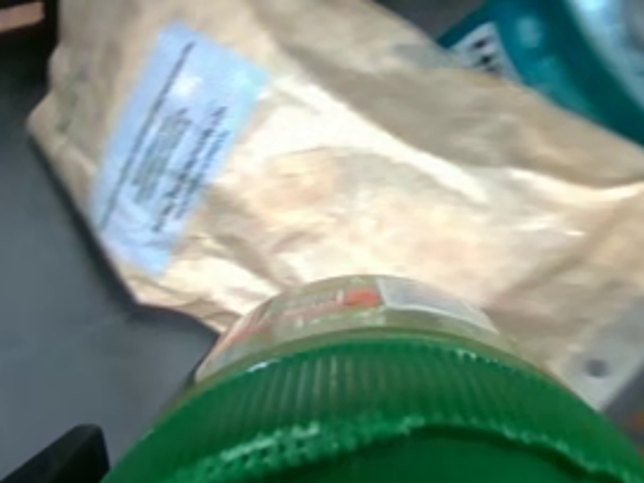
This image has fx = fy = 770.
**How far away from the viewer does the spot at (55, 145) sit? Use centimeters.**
24.2 cm

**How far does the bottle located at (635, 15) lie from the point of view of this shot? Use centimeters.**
19.9 cm

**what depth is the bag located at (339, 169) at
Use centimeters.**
22.5 cm

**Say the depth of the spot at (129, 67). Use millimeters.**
217 mm

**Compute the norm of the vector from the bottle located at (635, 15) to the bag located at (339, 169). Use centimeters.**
9.3 cm

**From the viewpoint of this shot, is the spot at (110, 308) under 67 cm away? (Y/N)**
Y

